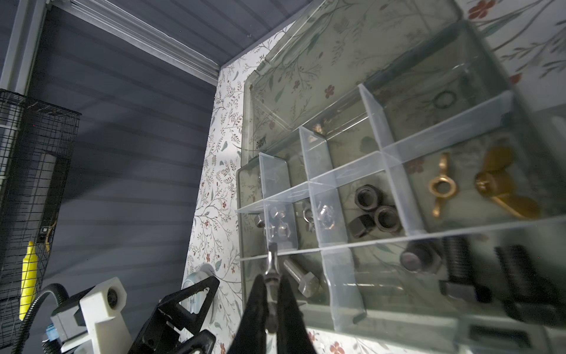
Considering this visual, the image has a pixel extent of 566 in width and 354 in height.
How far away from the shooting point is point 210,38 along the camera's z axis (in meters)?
0.508

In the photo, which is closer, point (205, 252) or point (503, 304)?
point (503, 304)

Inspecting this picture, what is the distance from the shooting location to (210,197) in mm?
498

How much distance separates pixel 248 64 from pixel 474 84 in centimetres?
40.7

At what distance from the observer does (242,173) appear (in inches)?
12.86

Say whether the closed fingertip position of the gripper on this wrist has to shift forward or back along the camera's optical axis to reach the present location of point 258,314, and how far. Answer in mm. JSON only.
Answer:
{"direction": "back", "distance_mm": 25}

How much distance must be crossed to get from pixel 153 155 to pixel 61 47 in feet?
0.902

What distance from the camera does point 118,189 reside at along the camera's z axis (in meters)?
0.510

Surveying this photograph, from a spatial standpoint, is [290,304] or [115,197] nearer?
[290,304]

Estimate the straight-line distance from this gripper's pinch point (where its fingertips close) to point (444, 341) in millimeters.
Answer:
123

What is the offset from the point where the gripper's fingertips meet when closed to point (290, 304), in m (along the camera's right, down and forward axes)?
(0.006, -0.005, -0.022)

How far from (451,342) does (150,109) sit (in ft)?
2.195

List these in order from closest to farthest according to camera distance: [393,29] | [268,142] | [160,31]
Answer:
[393,29] → [268,142] → [160,31]

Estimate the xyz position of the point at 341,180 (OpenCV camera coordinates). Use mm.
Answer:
(76, 8, 221)

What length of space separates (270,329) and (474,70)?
230mm

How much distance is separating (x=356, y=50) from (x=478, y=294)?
252 mm

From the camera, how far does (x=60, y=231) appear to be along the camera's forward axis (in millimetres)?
448

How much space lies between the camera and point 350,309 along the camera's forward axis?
0.182 metres

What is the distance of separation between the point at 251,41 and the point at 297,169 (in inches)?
14.53

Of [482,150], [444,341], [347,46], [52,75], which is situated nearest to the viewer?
[444,341]

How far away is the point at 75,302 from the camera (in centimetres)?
18.5

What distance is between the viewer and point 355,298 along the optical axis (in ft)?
0.641

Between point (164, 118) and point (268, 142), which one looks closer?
point (268, 142)

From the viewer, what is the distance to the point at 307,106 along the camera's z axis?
0.299 m

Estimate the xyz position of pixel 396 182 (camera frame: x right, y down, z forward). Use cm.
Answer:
(9.4, 0.6, 15.2)

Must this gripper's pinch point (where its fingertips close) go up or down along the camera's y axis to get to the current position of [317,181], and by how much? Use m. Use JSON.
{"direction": "up", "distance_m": 0.043}

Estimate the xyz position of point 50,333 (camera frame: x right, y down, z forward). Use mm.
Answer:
(-205, 137, 182)
